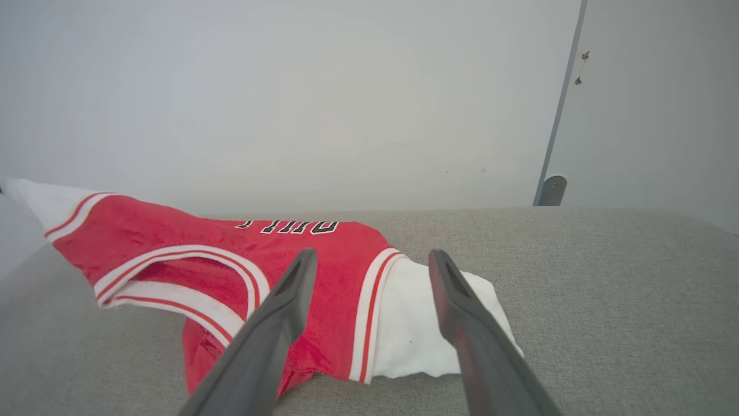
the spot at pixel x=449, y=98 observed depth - 0.455 m
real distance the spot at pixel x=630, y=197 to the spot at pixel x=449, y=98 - 0.446 m
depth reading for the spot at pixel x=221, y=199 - 0.659 m
